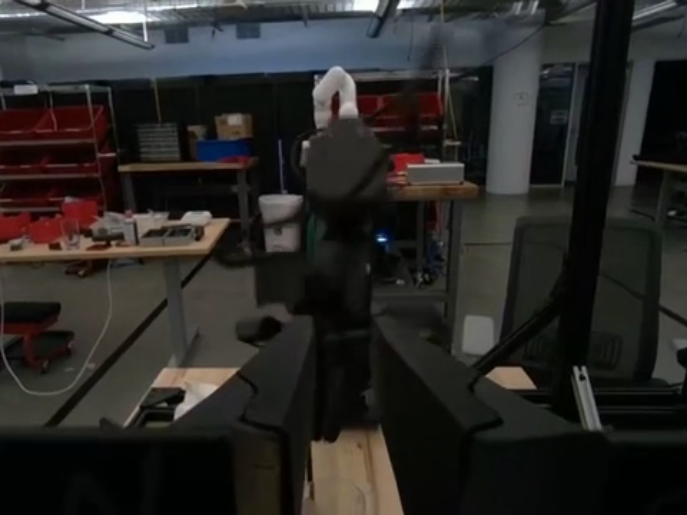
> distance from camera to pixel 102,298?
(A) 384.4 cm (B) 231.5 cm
A
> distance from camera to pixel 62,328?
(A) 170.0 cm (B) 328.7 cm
B
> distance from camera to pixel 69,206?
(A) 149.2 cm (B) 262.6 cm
B
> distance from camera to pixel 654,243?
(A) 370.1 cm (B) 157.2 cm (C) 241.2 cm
B
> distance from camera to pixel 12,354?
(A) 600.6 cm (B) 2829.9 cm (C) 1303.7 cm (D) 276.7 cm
D
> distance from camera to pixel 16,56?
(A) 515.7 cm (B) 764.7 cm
A
